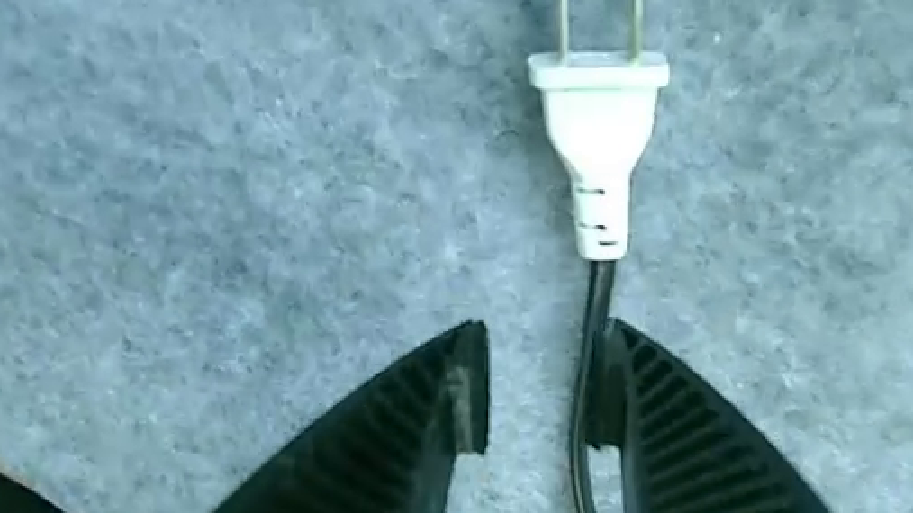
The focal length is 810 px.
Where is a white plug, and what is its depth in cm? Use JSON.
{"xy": [600, 94], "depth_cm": 13.9}
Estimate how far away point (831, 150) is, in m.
0.154
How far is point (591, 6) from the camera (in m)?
0.144
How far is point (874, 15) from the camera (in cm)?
14.3
